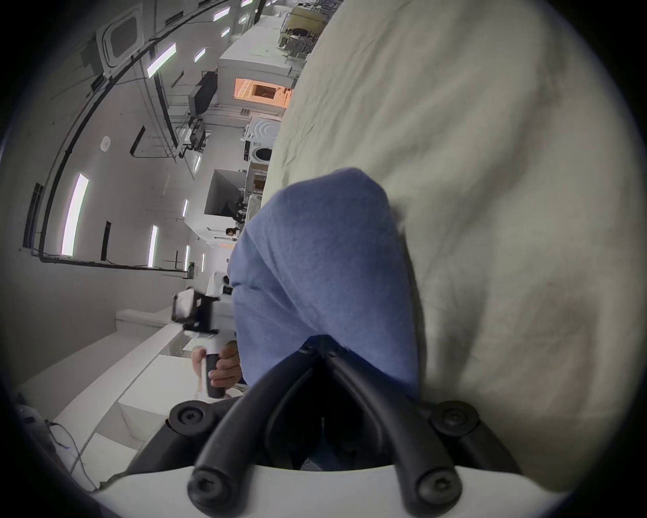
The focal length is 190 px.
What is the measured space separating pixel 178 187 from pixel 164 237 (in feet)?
6.940

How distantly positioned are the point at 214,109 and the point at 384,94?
8.936 metres

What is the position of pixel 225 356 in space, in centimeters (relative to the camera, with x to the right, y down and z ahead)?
(-15.8, 15.7, 26.0)

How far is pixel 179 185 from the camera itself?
19.804 ft

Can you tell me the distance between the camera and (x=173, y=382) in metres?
2.654

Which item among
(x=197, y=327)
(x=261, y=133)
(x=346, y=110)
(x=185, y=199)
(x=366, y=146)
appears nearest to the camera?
(x=366, y=146)

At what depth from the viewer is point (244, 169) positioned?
6.449m

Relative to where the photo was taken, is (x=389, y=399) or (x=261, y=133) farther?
(x=261, y=133)

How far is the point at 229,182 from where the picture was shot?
22.743 ft

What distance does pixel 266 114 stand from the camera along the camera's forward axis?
5933 mm

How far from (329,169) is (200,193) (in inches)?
314.19

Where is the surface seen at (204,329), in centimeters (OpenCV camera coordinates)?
(-18.4, 10.8, 24.9)

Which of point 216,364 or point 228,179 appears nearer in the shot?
point 216,364

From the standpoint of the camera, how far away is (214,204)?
6673 millimetres

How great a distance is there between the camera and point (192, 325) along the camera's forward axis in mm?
241

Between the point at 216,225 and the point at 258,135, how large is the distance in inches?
199.88

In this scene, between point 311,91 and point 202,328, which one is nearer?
point 202,328

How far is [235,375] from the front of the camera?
261 millimetres

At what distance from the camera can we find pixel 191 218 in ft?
20.024

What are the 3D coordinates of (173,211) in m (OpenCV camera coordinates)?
(-6.186, -1.985, 6.162)

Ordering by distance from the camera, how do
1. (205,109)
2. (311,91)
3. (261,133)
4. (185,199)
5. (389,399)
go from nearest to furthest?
(389,399)
(311,91)
(261,133)
(205,109)
(185,199)

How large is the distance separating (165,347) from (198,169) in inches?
251.93

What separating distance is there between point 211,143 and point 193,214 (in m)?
3.003
